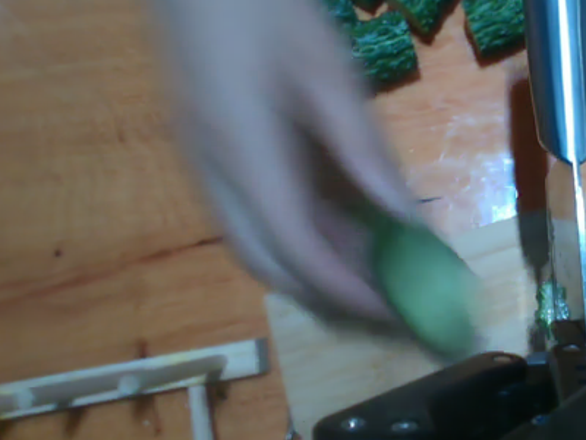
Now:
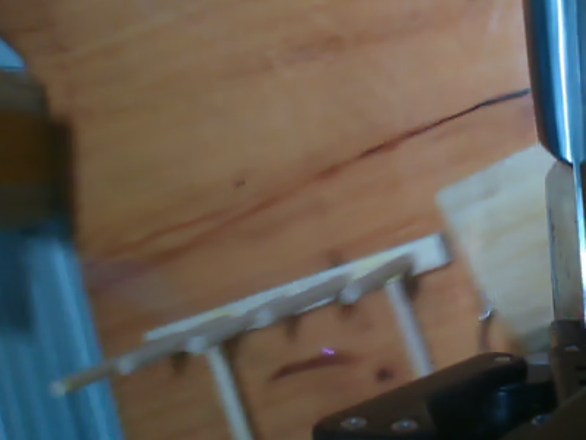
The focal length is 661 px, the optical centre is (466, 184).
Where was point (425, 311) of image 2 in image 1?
[225, 423]
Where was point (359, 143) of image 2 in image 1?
[197, 230]
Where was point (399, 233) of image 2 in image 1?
[217, 332]
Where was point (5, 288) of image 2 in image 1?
out of view
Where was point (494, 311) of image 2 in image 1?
[296, 434]
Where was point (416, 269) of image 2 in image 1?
[226, 373]
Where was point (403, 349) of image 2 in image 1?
out of view
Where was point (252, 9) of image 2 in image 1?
[119, 80]
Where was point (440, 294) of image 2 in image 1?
[246, 405]
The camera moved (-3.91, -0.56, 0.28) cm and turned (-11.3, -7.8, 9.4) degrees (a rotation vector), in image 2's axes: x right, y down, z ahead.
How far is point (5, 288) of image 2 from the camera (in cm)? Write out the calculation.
Same point in image 1: out of view, so can't triangulate
Depth by eye: about 48.3 cm
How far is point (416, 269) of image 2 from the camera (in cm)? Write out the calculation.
Same point in image 1: (226, 373)
Lens distortion: small
Corrected for the turn = (226, 373) rotated by (11.3, 7.8, -9.4) degrees = (352, 261)
Shift in x = 352 - 416 = -64 px
Pixels from centre = 352 - 466 = -114 px
Depth = (focal length * move right - pixels from centre * move ahead) / shift = (661 * (-3.91) - (-114) * 0.28) / (-64) = (-2584.51 - (-31.92)) / (-64) = -2552.59 / (-64) = 39.9 cm
